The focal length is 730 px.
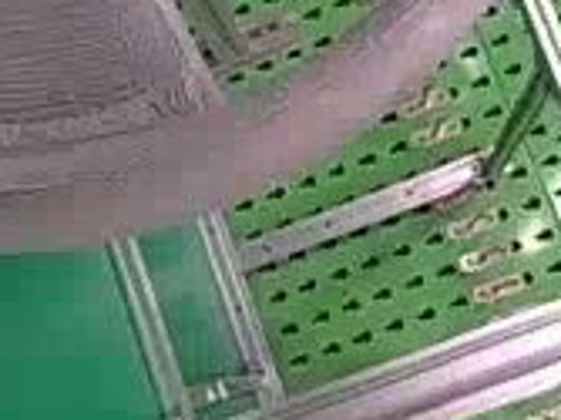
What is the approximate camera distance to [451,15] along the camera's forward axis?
0.508ft

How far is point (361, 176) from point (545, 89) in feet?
1.424

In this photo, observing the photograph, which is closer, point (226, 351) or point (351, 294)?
point (226, 351)

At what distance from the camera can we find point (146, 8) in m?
0.170

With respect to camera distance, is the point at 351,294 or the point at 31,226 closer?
the point at 31,226

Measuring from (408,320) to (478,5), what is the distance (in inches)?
36.56

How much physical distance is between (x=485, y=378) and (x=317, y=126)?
126 mm

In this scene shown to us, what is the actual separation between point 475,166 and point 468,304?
0.654 feet

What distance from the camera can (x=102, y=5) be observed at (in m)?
0.169

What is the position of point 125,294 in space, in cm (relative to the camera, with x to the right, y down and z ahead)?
(-13.8, 7.6, 65.1)

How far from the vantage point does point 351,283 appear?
1075 mm

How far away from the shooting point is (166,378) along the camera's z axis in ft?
2.108

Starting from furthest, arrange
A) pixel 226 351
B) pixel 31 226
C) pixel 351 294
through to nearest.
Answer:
pixel 351 294 > pixel 226 351 > pixel 31 226

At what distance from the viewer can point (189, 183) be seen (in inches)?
5.60

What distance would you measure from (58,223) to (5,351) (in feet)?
1.000

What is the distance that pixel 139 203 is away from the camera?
5.59 inches

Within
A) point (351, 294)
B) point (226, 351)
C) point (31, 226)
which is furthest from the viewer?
point (351, 294)

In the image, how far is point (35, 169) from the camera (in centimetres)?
13.3

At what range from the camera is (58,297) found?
20.65 inches

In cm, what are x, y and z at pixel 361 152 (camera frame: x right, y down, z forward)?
(12.3, -8.4, 111.0)

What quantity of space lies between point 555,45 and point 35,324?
48.3cm

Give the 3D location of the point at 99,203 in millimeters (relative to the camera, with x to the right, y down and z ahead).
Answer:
(-34, -1, 139)
